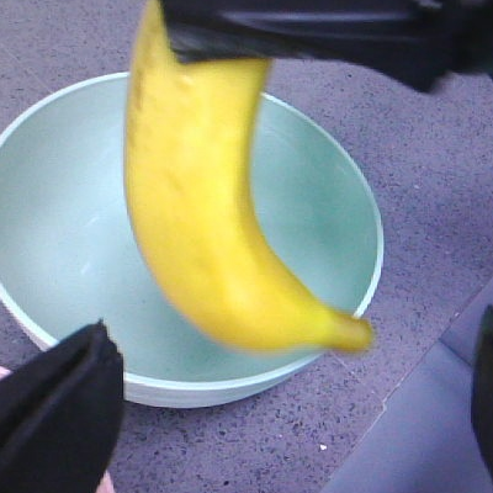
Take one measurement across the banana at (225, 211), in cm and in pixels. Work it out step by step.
True size ≈ 12.3 cm
Opposite edges: (146, 4), (278, 349)
Apparent size = √((278 - 146)² + (349 - 4)²) = 369 px
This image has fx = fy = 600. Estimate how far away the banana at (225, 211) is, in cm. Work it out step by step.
Distance = focal length · true size / apparent size = 600 · 12.3 / 369 = 20.0 cm
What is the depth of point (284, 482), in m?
0.33
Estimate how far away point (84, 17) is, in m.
0.52
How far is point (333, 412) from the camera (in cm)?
35.9
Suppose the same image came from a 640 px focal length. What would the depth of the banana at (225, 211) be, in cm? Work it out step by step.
Distance = focal length · true size / apparent size = 640 · 12.3 / 369 = 21.3 cm
